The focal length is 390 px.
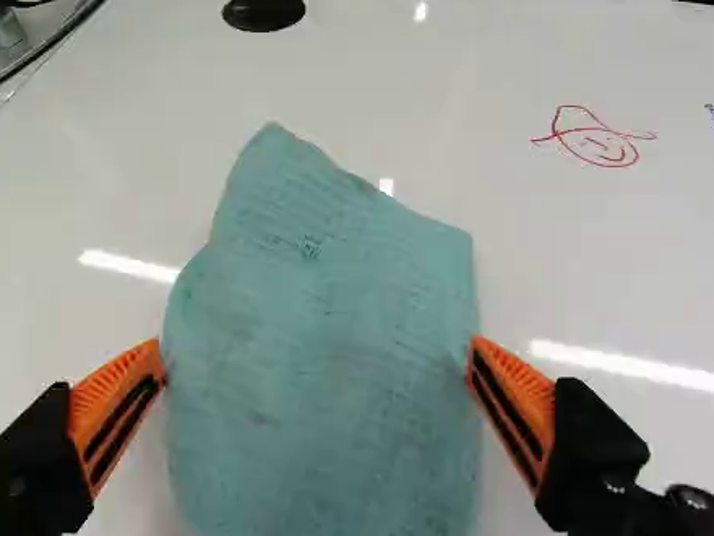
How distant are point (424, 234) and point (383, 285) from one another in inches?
1.83

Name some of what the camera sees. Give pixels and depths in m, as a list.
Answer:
- red scribble (596,140): 0.313 m
- towel (318,377): 0.165 m

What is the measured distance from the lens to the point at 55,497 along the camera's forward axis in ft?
0.33

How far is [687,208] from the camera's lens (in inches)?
11.10

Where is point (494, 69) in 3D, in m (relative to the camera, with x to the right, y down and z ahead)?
(0.120, -0.177, 0.357)

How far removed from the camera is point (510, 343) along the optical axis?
218 millimetres

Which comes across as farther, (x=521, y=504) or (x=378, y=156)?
(x=378, y=156)

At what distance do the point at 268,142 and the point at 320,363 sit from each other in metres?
0.12

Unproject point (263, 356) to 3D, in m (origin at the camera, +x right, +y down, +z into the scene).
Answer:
(-0.041, 0.039, 0.167)

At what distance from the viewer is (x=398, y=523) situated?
5.87 inches

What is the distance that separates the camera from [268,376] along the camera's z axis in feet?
0.54

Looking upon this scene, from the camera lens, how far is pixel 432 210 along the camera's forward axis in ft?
0.87

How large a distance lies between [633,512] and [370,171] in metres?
0.23

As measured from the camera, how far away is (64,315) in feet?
0.65

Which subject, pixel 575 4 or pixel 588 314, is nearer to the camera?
pixel 588 314

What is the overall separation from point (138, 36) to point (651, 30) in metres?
0.51

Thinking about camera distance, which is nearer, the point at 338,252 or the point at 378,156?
the point at 338,252

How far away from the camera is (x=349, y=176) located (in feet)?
0.72
